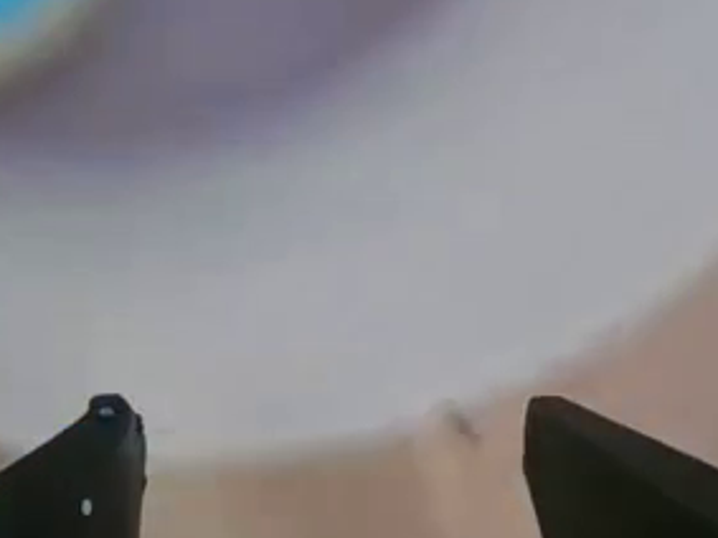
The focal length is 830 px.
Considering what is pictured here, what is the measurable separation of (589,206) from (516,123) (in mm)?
24

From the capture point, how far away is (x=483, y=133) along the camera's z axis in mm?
179

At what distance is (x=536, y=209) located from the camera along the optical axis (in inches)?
7.14

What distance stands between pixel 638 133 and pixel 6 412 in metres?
0.15

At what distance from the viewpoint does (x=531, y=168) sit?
181mm

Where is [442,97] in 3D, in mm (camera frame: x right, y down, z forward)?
(17, -36, 177)

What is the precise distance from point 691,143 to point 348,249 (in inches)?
3.07

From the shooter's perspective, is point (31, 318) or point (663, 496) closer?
point (663, 496)

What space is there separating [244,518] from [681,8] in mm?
144

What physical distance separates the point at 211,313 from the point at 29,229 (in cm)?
4.1

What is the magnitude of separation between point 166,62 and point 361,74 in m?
0.04

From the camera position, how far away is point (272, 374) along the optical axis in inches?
6.77

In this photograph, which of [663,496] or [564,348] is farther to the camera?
[564,348]

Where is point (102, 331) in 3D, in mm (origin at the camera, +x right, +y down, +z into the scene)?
(-53, 13, 165)

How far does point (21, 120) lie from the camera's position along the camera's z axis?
16.0cm

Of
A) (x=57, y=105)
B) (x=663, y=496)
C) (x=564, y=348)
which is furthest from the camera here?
(x=564, y=348)

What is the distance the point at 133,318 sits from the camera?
0.17 m

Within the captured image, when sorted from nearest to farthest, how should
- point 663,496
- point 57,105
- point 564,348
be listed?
point 663,496, point 57,105, point 564,348

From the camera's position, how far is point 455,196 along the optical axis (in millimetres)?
178

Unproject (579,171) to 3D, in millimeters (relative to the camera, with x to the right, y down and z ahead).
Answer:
(46, -21, 183)

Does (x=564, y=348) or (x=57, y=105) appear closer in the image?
(x=57, y=105)

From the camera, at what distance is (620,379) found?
188 millimetres

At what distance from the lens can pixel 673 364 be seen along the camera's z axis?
7.54 inches
